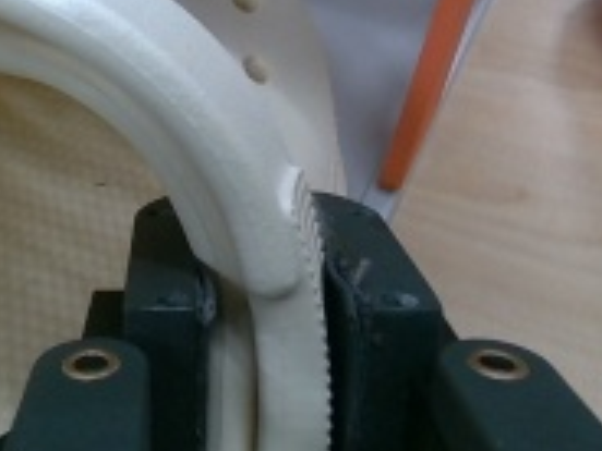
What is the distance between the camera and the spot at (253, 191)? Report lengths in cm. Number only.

7.8

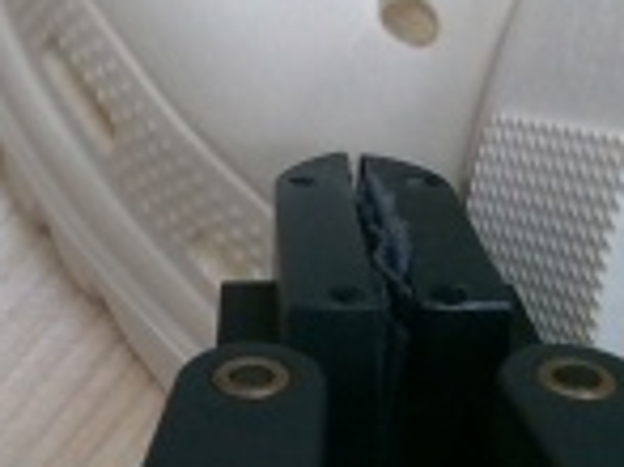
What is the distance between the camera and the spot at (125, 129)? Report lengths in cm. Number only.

12.4

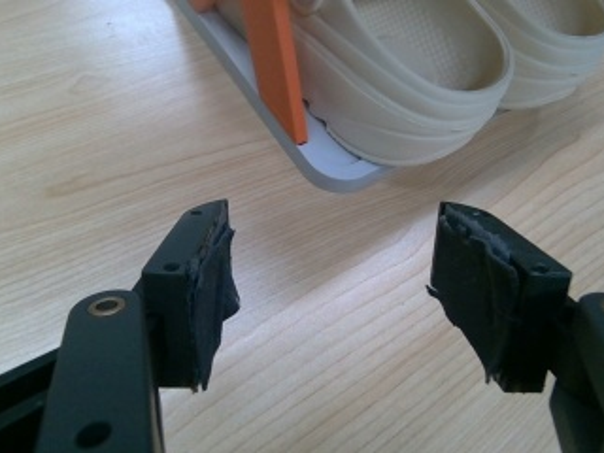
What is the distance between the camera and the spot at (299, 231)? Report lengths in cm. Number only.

20.1

